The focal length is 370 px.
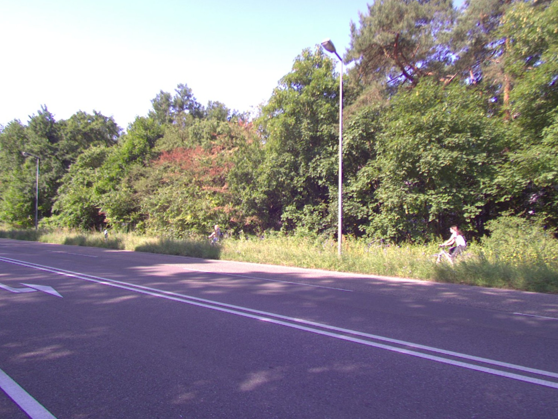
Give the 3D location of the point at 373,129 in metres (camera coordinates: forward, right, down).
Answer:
(19.19, 4.74, -3.93)

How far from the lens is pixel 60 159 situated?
4244 centimetres

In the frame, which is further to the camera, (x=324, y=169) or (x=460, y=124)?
(x=324, y=169)

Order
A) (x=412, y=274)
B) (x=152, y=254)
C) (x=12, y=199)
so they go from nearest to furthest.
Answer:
(x=412, y=274) < (x=152, y=254) < (x=12, y=199)

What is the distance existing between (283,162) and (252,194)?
293 cm

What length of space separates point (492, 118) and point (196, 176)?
775 inches

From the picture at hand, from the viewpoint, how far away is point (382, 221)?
17.7m

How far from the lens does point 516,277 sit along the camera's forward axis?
9347mm

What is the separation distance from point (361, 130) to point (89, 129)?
39.1 m

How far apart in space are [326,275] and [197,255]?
24.4 feet

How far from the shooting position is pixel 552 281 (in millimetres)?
8943

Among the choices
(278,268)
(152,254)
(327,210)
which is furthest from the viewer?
(327,210)

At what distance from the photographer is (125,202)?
3128cm

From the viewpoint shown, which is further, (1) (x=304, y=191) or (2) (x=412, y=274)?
(1) (x=304, y=191)

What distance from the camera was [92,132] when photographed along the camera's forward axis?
1855 inches

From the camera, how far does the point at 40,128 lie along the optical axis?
43983mm

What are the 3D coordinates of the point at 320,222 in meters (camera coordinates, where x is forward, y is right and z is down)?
(20.76, 2.25, 0.68)

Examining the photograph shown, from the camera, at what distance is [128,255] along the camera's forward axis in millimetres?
17712

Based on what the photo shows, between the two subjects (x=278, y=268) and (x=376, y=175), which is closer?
(x=278, y=268)

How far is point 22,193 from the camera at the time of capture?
4257 centimetres

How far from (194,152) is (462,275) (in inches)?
793

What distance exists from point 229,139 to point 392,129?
521 inches

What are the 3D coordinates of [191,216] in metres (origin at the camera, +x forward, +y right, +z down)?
(23.78, -5.61, 0.44)
